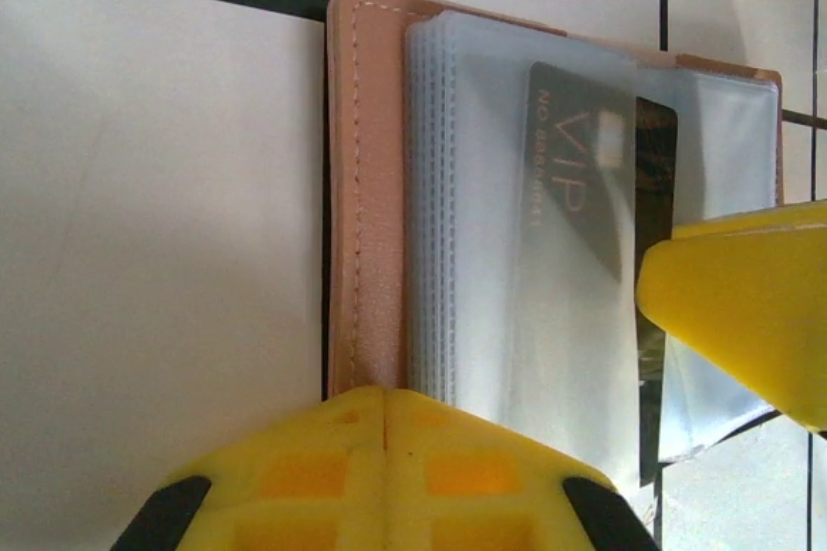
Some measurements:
The left/right gap between the gripper fingers and the card holder at (x=367, y=196) measures 0.2 cm to the left.
Looking down the gripper's axis, the fingertips are behind the card holder at (x=367, y=196) by 1.4 cm.
